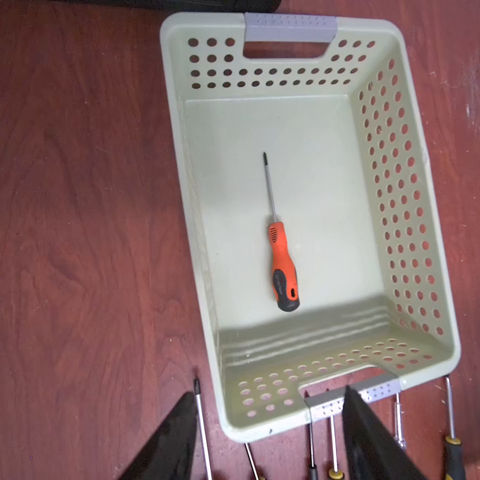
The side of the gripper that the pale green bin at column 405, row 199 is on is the right.
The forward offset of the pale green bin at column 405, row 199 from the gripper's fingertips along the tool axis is 7.7 inches.
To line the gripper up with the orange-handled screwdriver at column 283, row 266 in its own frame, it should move 0.4 inches right and 2.1 inches down.
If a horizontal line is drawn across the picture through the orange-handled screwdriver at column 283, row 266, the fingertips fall below it.
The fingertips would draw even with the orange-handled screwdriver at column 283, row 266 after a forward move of 6.6 inches.
